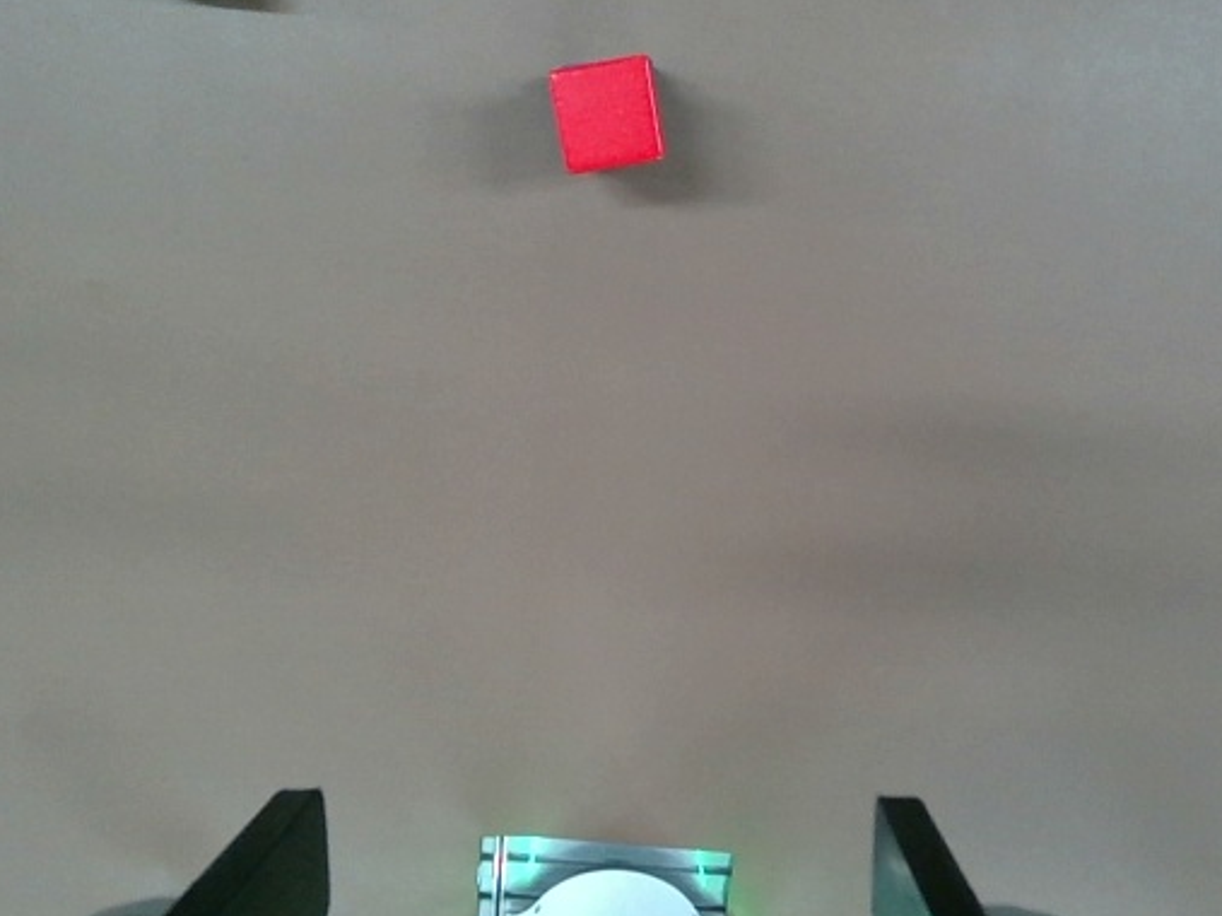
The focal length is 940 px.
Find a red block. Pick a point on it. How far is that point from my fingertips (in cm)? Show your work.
Where the fingertips would meet: pixel (610, 820), depth ~ 16.4 cm
Red block: pixel (603, 102), depth ~ 47.9 cm
Ahead = object depth - fingertip depth = 47.9 - 16.4 = 31.5 cm
Right of the fingertips ~ -2.4 cm
Down from the fingertips ~ -25.5 cm
Distance = sqrt(ahead**2 + right**2 + down**2) = sqrt(31.5**2 + (-2.4)**2 + (-25.5)**2) = 40.6 cm
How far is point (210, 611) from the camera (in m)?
0.642
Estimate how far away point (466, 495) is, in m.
0.620
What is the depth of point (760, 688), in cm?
67.6
